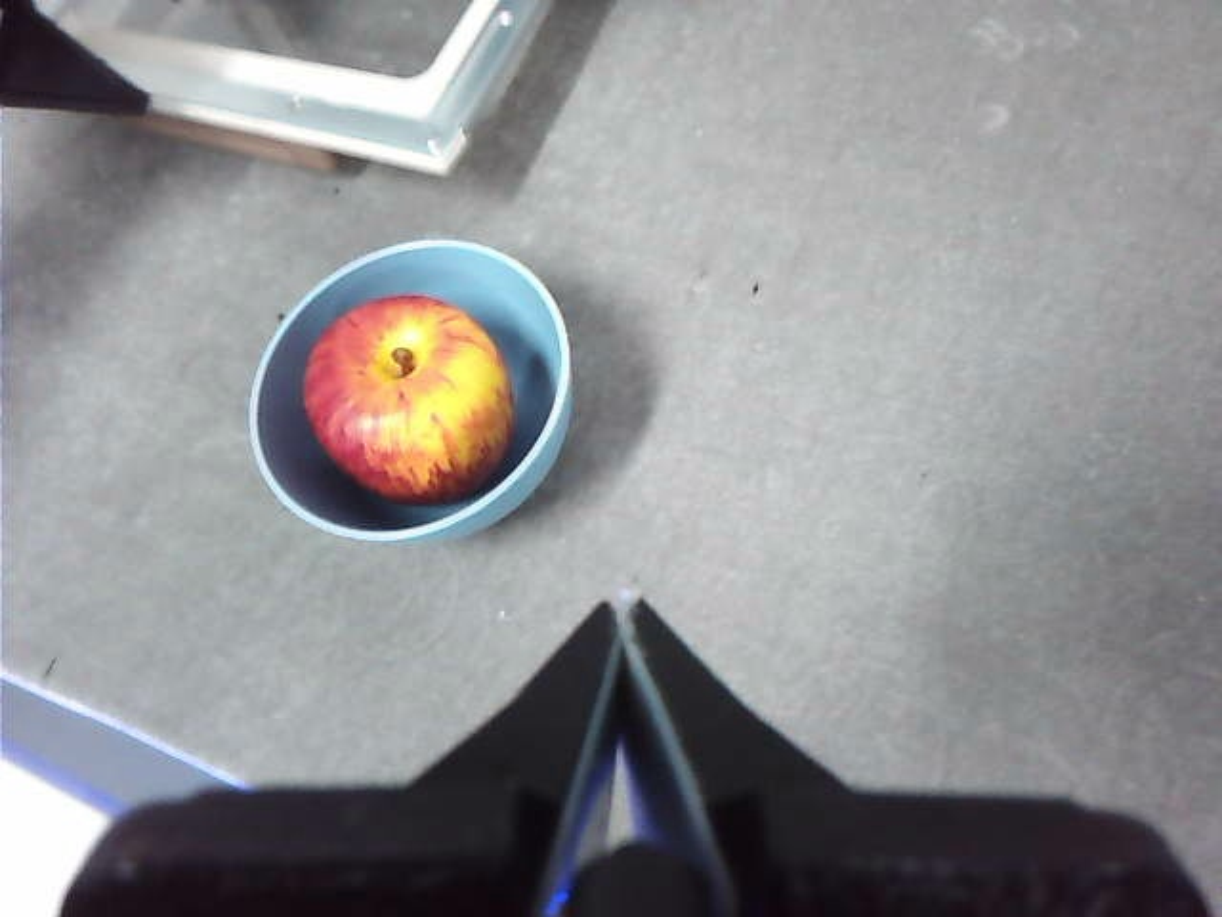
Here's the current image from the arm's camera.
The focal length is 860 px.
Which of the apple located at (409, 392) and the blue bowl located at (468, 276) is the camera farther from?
The blue bowl.

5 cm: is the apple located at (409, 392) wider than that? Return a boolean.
True

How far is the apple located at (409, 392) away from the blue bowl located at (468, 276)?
Approx. 2.8 in.

